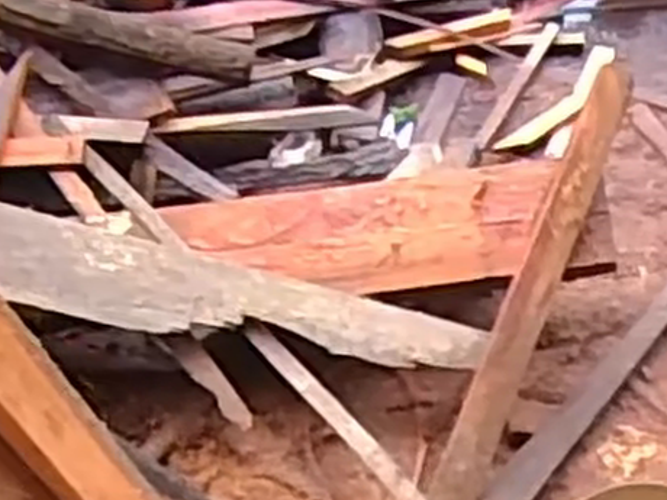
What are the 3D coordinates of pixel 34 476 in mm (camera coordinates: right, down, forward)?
(-220, 166, 863)

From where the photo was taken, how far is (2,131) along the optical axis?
5.263 feet

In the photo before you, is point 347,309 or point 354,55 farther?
point 354,55

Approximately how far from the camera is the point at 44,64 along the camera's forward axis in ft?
5.604

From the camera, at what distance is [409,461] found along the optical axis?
55.42 inches

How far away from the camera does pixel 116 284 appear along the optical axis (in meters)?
1.443

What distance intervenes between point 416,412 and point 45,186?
0.593 m

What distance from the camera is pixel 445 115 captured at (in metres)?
1.880

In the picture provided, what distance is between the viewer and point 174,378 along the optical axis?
1.507 m

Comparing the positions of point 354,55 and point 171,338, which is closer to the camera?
point 171,338

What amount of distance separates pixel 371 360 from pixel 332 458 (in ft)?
0.421

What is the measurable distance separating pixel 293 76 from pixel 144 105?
245 millimetres

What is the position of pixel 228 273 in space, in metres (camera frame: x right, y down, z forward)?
(-0.134, 0.029, 1.468)

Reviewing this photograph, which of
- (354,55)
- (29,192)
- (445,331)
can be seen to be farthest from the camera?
(354,55)

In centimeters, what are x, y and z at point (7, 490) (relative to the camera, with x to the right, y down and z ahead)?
(-23.3, 17.2, 84.2)

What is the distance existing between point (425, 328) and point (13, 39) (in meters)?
0.772

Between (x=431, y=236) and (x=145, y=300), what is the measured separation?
37.5cm

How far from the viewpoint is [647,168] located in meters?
1.760

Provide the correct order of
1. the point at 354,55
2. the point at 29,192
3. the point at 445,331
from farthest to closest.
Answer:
1. the point at 354,55
2. the point at 29,192
3. the point at 445,331

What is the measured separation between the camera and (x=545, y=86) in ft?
6.317

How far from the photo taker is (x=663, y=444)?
4.710 feet

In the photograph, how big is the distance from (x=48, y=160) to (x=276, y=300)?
1.295 ft
